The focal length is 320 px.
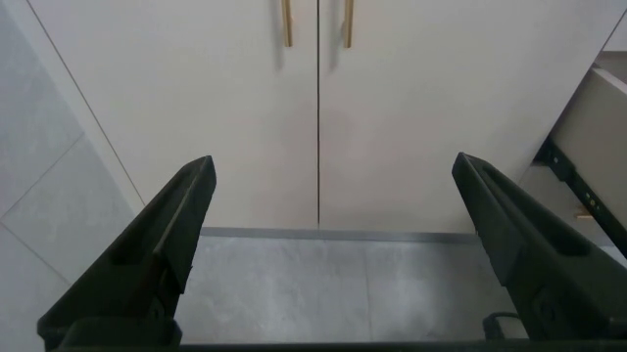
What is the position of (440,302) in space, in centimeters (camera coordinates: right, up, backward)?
(29.1, -28.0, -73.0)

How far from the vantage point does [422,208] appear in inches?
26.39

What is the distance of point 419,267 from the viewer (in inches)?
31.24

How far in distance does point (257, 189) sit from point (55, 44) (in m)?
0.379

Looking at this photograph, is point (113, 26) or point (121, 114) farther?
point (121, 114)

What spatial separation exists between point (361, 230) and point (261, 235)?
28.2 cm

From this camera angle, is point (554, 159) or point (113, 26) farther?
point (554, 159)

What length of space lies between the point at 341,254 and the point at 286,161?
348 millimetres

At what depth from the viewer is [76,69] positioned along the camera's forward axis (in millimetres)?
477

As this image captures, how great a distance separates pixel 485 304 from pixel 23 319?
2.792 ft

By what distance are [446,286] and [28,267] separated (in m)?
0.794

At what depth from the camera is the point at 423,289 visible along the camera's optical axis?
75.3 centimetres

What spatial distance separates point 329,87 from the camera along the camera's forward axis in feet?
1.577

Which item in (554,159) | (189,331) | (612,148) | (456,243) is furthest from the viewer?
(456,243)

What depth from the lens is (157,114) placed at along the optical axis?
0.527 metres

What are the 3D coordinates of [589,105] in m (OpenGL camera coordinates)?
(0.398, 0.106, -0.461)

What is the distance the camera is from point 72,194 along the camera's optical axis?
54.4 centimetres

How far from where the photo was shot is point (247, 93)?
19.41 inches

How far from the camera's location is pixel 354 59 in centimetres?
44.8

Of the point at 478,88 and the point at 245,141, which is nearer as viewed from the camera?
the point at 478,88

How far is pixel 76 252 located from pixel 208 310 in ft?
0.978

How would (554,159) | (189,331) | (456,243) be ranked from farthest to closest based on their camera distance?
(456,243) → (189,331) → (554,159)

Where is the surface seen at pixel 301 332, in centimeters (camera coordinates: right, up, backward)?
(-2.3, -33.2, -69.6)
